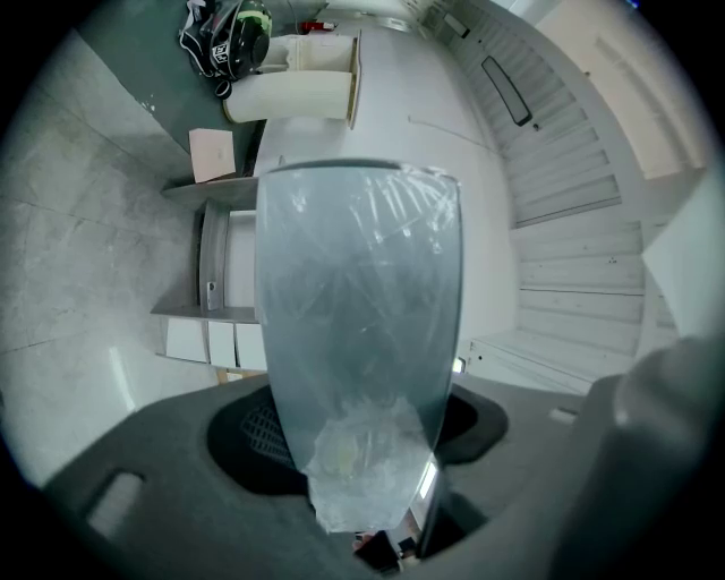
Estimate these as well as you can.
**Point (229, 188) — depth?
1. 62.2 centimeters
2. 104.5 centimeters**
1.

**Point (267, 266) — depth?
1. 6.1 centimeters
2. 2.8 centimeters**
1.

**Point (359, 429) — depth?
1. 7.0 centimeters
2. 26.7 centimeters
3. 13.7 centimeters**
1.

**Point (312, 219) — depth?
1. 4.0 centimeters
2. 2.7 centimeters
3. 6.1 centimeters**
3.

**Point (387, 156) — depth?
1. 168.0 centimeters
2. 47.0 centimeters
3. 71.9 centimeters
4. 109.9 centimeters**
4.

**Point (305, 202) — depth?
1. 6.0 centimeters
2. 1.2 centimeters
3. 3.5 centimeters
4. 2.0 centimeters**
1.

